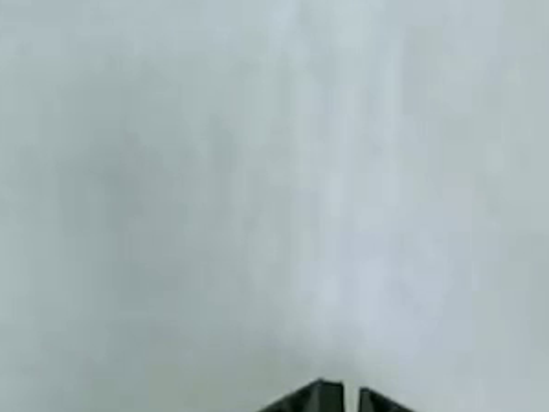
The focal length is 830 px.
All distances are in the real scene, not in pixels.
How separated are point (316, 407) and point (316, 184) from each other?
2.12 inches

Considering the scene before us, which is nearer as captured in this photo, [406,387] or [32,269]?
[406,387]

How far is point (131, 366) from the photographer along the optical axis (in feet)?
0.57

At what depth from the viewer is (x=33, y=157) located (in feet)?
0.65

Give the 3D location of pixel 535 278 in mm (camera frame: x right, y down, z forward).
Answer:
(46, 13, 142)

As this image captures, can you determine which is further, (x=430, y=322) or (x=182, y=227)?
(x=182, y=227)

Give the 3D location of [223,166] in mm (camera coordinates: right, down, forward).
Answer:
(-11, -8, 177)

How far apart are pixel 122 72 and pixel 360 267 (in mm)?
75

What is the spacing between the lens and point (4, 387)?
185mm

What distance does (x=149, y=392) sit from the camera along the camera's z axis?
0.17m

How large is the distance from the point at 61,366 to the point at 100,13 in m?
0.08

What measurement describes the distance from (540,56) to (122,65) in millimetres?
93

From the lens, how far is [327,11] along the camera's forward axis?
177 millimetres

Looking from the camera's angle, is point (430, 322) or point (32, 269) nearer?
point (430, 322)

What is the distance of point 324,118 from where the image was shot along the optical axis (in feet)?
0.56

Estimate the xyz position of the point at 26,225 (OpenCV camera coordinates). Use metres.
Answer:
(-0.055, 0.005, 0.194)

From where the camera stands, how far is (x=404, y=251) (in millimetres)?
154

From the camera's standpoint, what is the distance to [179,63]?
7.45 inches

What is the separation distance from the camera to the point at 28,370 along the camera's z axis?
18.3 centimetres

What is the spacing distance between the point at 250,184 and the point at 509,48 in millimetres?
58
